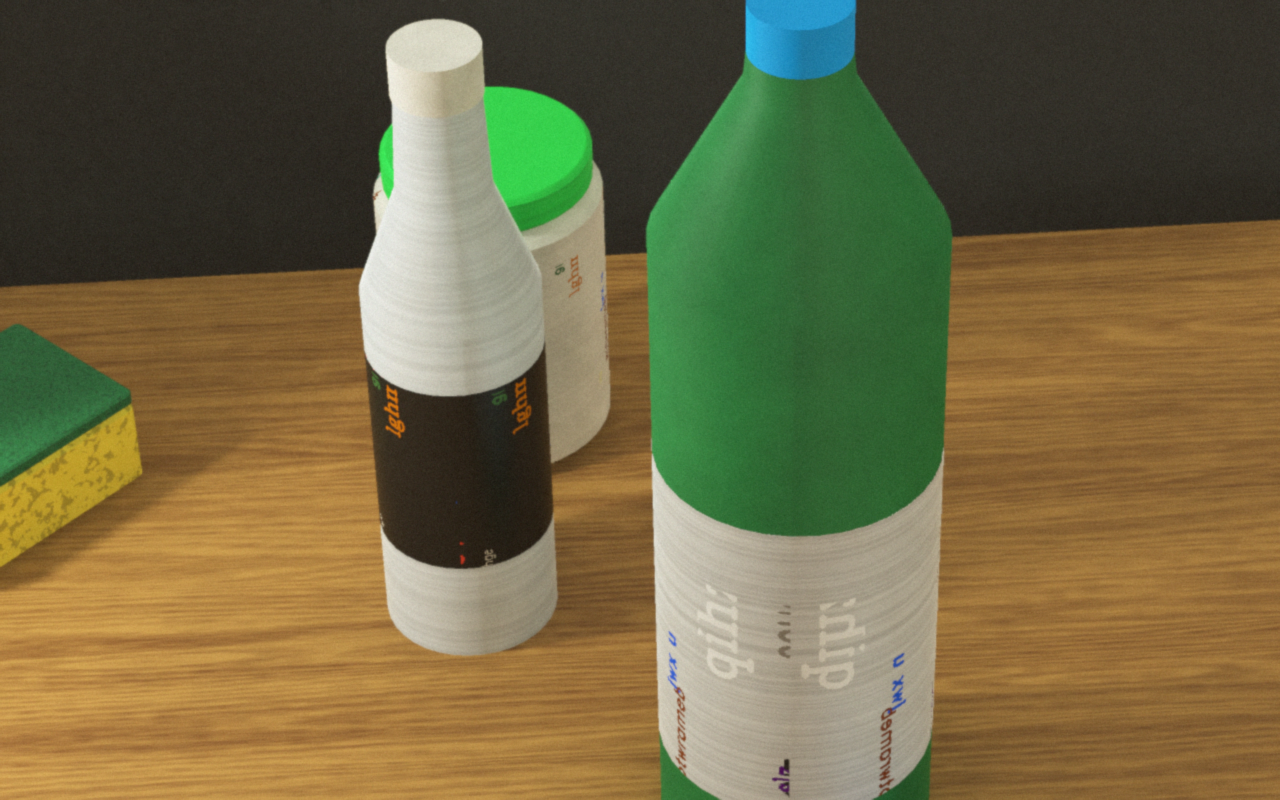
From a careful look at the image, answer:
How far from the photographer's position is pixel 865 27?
4.585 feet

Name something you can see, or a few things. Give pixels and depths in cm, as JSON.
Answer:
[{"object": "bottle", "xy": [456, 368], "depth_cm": 113.5}]

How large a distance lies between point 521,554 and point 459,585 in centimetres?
2.4

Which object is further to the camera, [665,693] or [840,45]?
[665,693]

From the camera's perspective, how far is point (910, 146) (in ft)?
4.708

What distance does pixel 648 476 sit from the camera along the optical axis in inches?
50.67

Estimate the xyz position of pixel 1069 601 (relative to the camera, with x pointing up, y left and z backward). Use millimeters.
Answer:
(-71, -150, -1229)

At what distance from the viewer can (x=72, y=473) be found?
4.139 ft

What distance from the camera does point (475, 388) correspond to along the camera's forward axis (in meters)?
1.142

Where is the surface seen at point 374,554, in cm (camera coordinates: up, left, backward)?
(-5.5, 9.5, -125.7)

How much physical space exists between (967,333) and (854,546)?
33.4cm

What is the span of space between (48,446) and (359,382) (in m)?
0.138

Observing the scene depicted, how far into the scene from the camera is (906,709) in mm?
1088

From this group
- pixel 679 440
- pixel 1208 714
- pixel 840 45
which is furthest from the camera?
pixel 1208 714

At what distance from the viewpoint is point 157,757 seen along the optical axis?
1.178m

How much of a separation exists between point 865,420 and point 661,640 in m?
0.128

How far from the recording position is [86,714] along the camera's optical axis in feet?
3.922

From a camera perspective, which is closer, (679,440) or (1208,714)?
(679,440)
